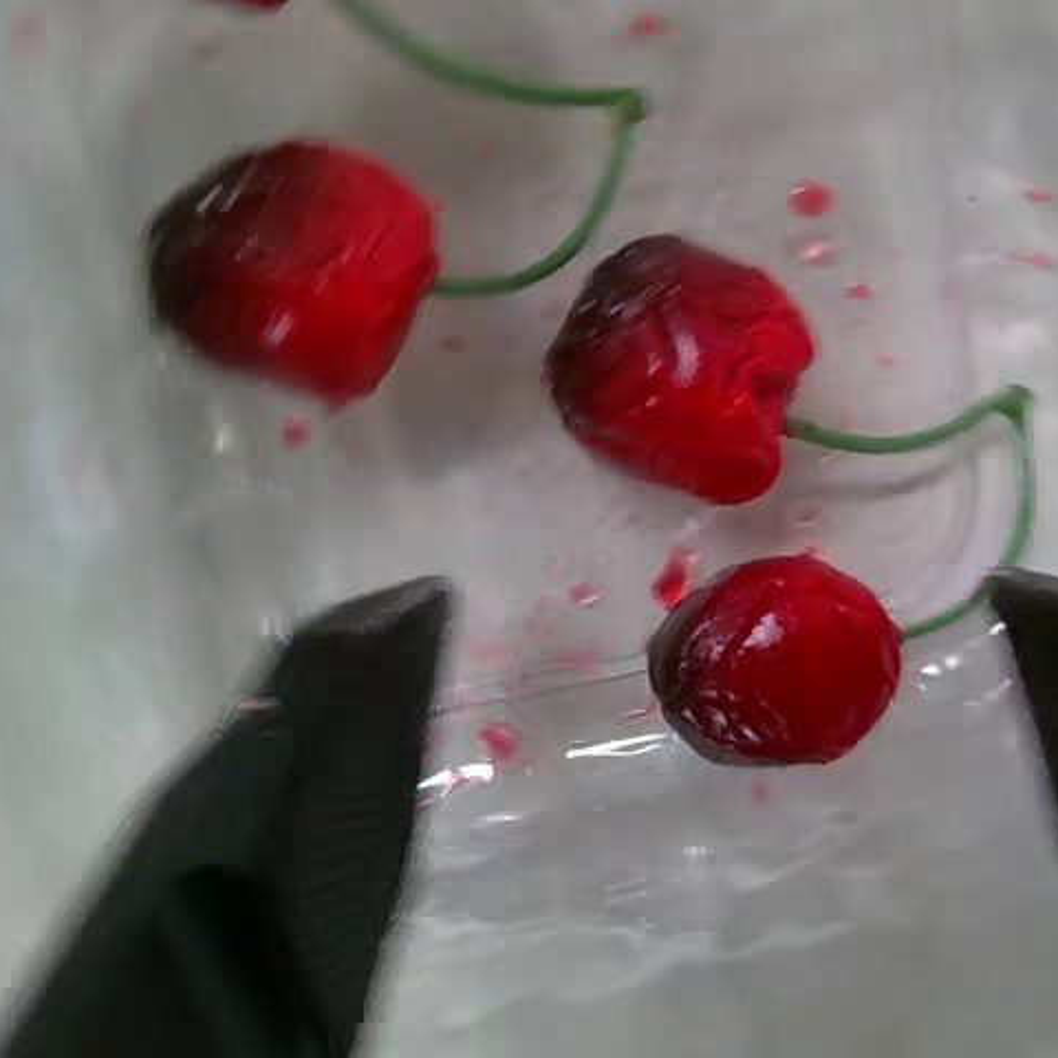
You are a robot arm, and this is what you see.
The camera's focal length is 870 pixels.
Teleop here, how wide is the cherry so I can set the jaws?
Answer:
Approximately 2.9 cm
